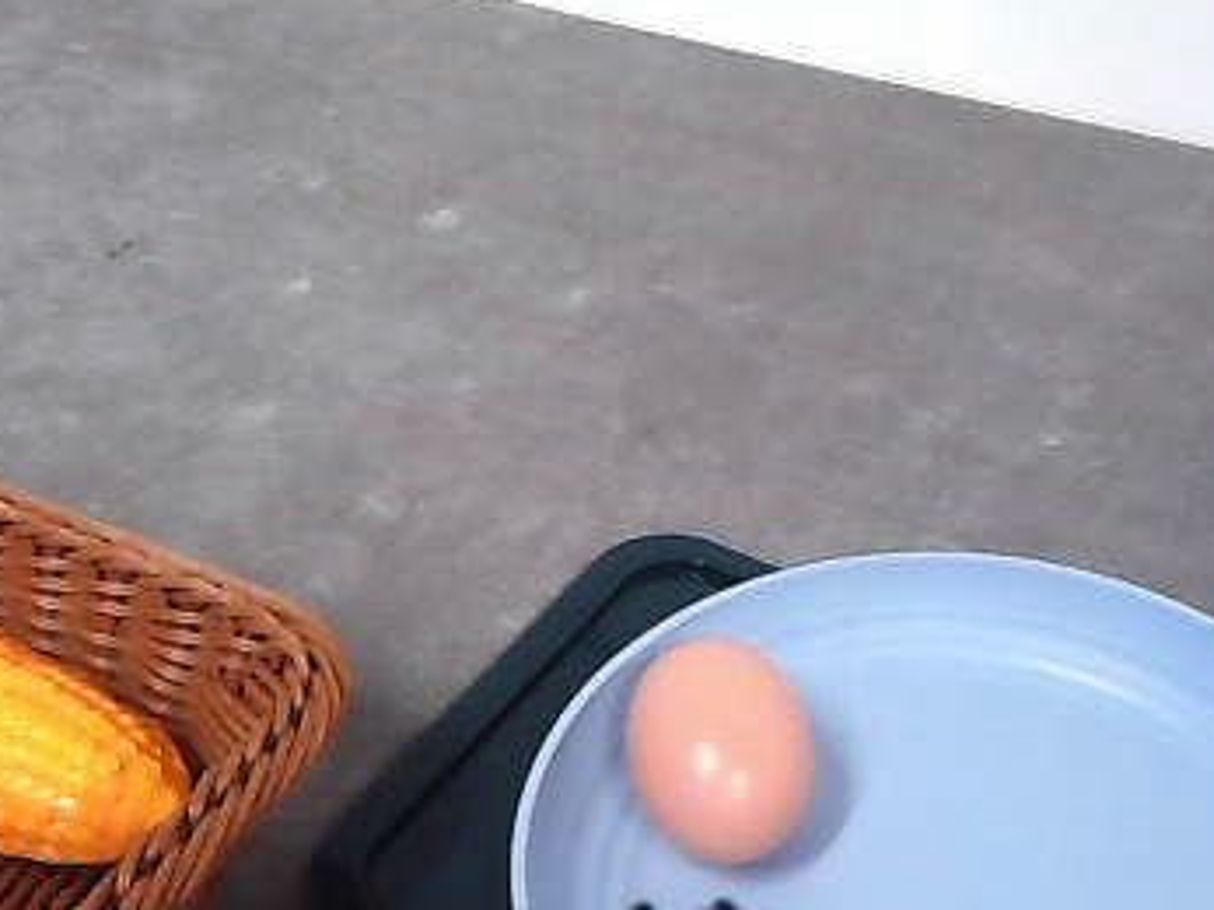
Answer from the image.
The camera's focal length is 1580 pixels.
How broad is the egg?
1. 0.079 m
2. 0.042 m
2. 0.042 m

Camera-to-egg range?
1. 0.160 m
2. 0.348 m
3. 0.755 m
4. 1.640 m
2. 0.348 m

